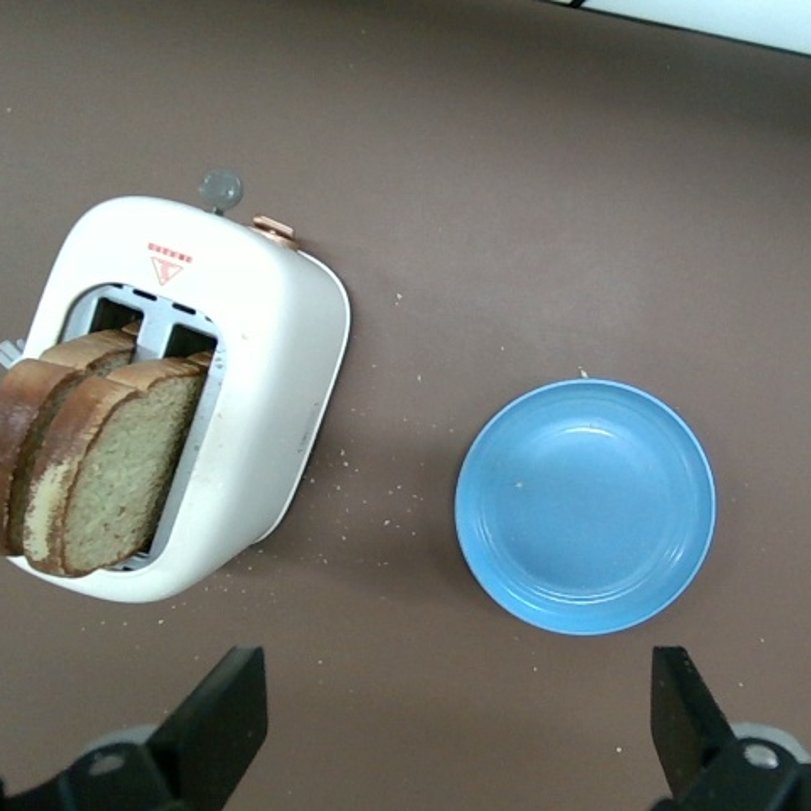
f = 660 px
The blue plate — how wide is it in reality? 19.7 centimeters
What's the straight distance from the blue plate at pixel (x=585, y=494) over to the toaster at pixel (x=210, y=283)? 30.8 centimeters
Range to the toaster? 34.2 centimeters
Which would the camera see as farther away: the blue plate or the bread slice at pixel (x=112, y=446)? the blue plate
